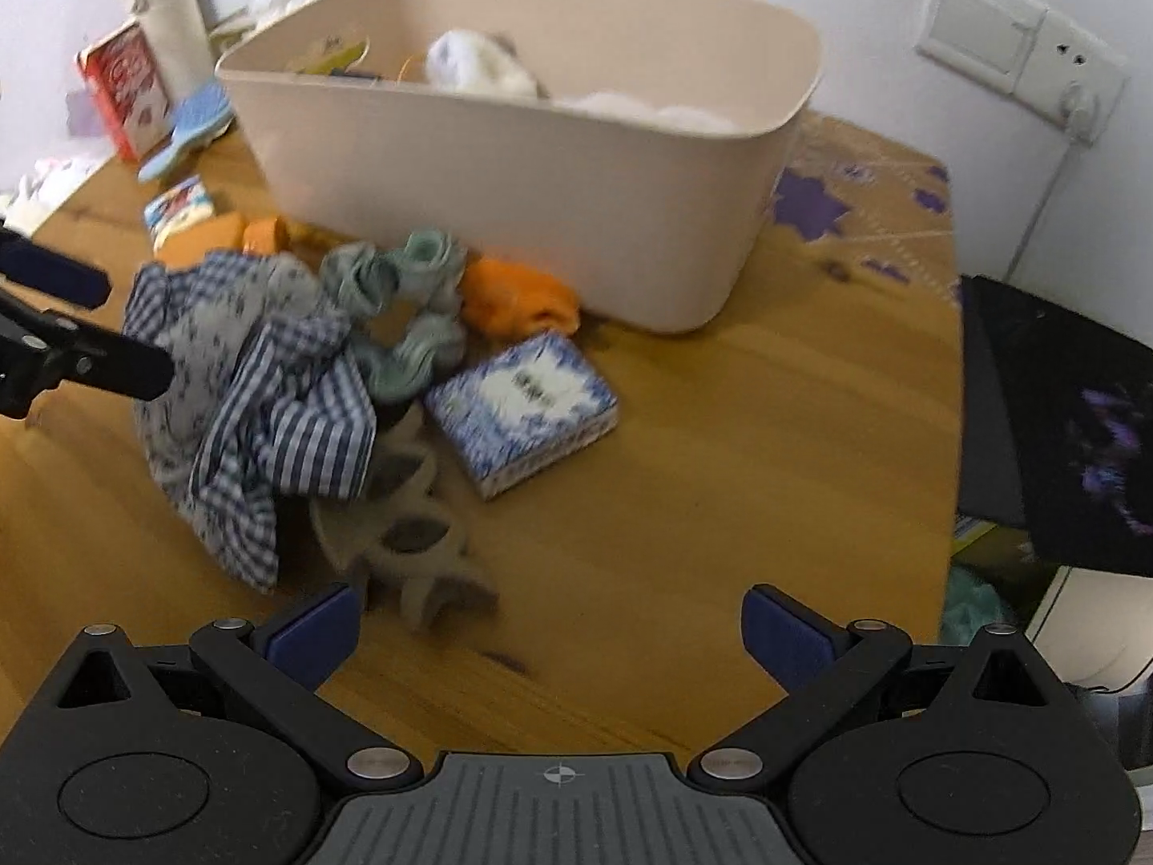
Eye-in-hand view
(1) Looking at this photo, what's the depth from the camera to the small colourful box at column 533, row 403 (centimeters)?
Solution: 22.9cm
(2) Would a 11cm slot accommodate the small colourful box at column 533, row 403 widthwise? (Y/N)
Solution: Y
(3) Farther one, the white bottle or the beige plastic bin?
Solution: the white bottle
